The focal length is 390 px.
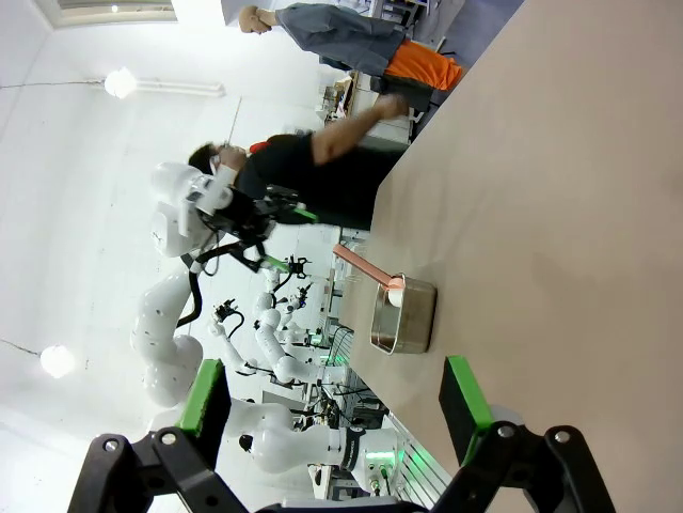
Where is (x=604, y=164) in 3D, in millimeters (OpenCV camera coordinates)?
(208, -79, 253)

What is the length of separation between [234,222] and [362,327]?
1.985ft

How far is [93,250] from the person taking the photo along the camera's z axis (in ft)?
12.719

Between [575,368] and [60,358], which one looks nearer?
[575,368]

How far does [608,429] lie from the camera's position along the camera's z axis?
20.0 cm

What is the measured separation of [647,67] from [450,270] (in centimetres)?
38.7

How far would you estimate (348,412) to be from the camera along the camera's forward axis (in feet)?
6.840

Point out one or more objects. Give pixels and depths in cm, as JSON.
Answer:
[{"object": "pan", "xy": [406, 317], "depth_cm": 55.0}]

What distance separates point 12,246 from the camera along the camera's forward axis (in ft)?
11.069

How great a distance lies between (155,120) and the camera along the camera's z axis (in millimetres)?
4221

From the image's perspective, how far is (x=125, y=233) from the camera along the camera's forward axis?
4.059 meters

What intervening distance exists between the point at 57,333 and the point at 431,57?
183.82 inches

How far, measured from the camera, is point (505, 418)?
10.5cm

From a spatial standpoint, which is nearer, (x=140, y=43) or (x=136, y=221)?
(x=140, y=43)

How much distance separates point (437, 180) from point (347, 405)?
1708 mm

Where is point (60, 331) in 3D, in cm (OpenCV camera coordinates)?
(-333.4, 81.0, 365.3)

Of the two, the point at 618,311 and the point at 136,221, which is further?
the point at 136,221

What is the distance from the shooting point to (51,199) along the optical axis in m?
3.636
